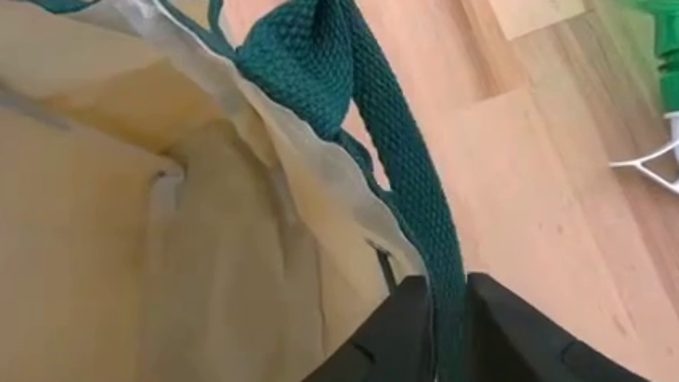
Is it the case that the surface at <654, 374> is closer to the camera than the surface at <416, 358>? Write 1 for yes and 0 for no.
0

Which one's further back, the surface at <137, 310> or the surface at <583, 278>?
The surface at <137, 310> is further.

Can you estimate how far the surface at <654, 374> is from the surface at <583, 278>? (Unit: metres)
That's roughly 0.047 metres.

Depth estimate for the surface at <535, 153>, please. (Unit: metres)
Looks like 0.233 metres.

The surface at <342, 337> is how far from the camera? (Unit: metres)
I'd estimate 0.229 metres.

